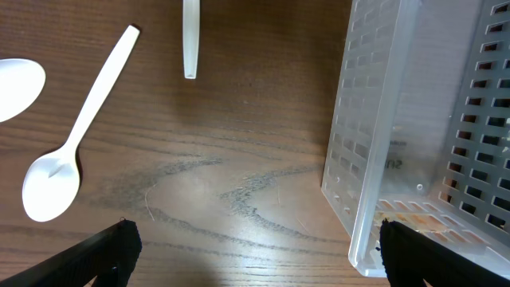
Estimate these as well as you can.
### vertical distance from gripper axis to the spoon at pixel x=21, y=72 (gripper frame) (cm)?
3.8 centimeters up.

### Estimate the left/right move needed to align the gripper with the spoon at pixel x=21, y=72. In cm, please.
16.3 centimeters to the left.

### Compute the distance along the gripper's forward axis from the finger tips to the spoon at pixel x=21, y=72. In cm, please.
11.0 centimeters.

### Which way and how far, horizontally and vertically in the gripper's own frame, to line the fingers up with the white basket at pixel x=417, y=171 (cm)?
14.0 centimeters to the right, 4.8 centimeters down.

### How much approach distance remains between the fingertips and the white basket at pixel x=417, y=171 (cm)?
12.1 centimeters.

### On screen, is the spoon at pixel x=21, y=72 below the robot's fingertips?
No.

